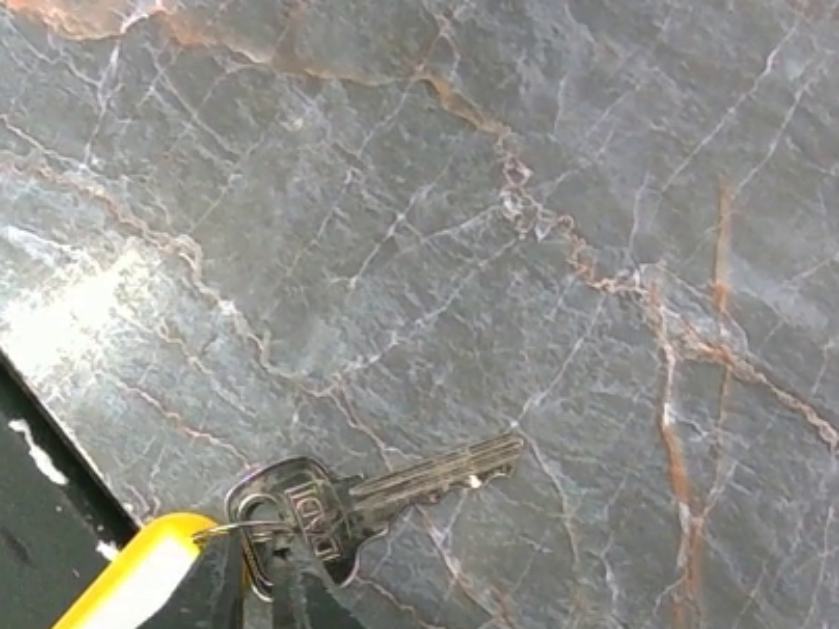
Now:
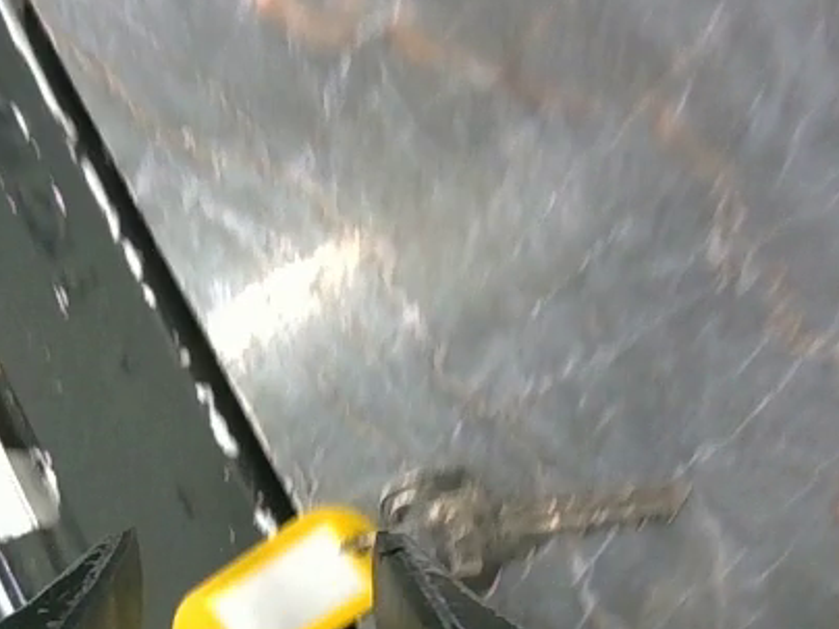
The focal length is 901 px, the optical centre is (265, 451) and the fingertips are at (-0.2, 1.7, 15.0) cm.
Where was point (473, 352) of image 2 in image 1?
[297, 338]
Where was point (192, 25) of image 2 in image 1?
out of view
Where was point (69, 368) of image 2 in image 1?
out of view
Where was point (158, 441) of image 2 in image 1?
out of view
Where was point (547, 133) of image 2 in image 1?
[331, 110]
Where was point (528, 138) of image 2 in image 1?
[314, 117]
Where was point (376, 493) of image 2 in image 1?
[222, 496]
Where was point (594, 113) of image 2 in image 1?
[374, 86]
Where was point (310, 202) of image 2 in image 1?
[100, 206]
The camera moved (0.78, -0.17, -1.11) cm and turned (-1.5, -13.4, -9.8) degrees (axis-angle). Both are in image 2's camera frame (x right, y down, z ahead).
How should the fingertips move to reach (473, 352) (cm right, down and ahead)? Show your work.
Same point in image 1: (297, 338)
Lens distortion: small
Corrected for the turn = (297, 338) rotated by (1.5, 13.4, 9.8) degrees = (535, 335)
Shift in x = 535 - 473 = 62 px
Pixels from centre = 535 - 265 = 270 px
Depth = (focal length · move right - pixels from centre · move ahead) / shift = (901 · 0.78 - 270 · (-1.11)) / 62 = (702.78 - (-299.7)) / 62 = 1002.48 / 62 = 16.2 cm
Right of the camera = (x - centre x) · depth / focal length = (473 - 265) · 16.2 / 901 = 3.7 cm
Down from the camera = (y - centre y) · depth / focal length = (352 - 451) · 16.2 / 901 = -1.8 cm
From the fingertips = (right, down, depth) - fingertips = (3.7, -1.8, 16.2) - (-0.2, 1.7, 15.0) = (3.9, -3.5, 1.2) cm
Between the fingers? no
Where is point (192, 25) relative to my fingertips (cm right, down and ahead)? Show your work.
Same point in image 1: out of view, so can't triangulate
Depth ≈ 18.2 cm
Right of the camera = (x - centre x) · depth / focal length = (192 - 265) · 18.2 / 901 = -1.5 cm
Down from the camera = (y - centre y) · depth / focal length = (25 - 451) · 18.2 / 901 = -8.6 cm
From the fingertips = (right, down, depth) - fingertips = (-1.5, -8.6, 18.2) - (-0.2, 1.7, 15.0) = (-1.3, -10.3, 3.2) cm
Between the fingers? no
